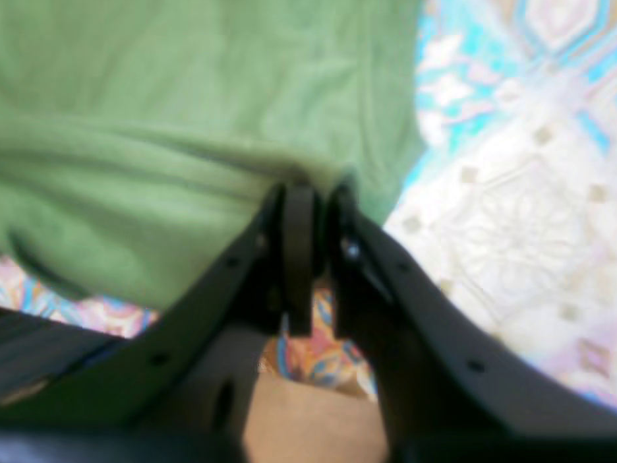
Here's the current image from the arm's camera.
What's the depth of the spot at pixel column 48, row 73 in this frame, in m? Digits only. 0.19
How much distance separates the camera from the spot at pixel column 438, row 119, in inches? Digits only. 7
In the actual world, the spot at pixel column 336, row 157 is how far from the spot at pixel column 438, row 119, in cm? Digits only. 5
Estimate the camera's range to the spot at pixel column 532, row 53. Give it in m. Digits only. 0.15
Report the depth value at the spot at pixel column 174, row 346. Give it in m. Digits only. 0.06
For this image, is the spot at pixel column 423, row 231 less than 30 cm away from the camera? Yes
